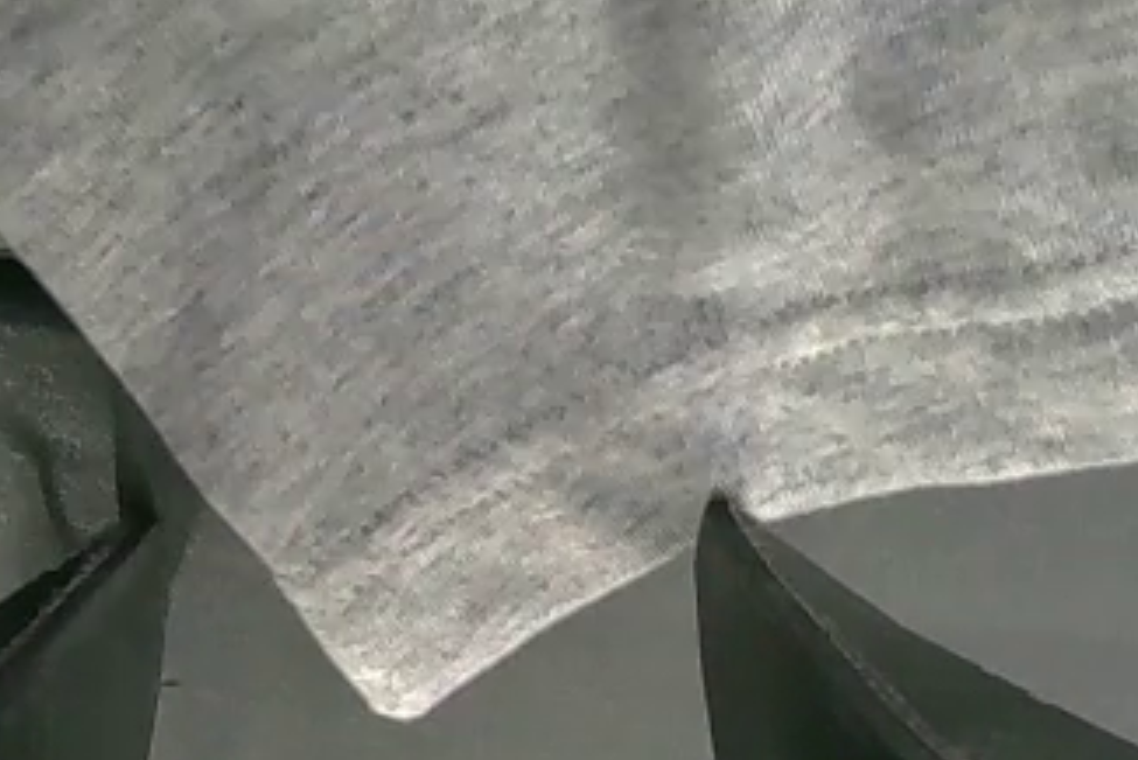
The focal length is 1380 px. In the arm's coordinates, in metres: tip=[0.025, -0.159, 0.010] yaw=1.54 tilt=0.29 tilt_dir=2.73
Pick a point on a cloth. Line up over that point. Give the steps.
Cloth: pixel (583, 29)
Going straight down, the gripper lands at: (420, 556)
Offset right in the picture ≈ 0.015 m
Offset up in the picture ≈ 0.057 m
Picture right, in the arm's axes = (cos(yaw), sin(yaw)) = (cos(1.54), sin(1.54)) = (0.031, 1.000)
Picture up, in the arm's axes = (-sin(yaw), cos(yaw)) = (-1.000, 0.031)
Move = offset right × picture right + offset up × picture up = 0.015 × (0.031, 1.000) + 0.057 × (-1.000, 0.031) = (-0.057, 0.017) m
New position = tip + move = (0.025, -0.159) + (-0.057, 0.017) = (-0.032, -0.142) m
Length of the move = √((-0.057)² + 0.017²) = 0.059 m
Lined up to begin with (within 0.02 m)? 0.059 ≥ 0.02, so no
